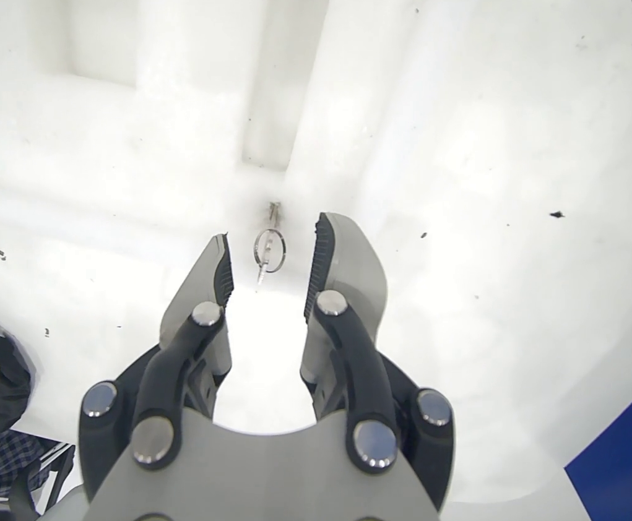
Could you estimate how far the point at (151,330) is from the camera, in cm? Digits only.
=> 23.8
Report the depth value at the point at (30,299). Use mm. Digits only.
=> 217
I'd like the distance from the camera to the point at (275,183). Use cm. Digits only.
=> 14.3
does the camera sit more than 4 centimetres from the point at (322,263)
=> Yes.
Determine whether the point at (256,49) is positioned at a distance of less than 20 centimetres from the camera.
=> Yes.
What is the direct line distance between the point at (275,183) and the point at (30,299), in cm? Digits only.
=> 24.6
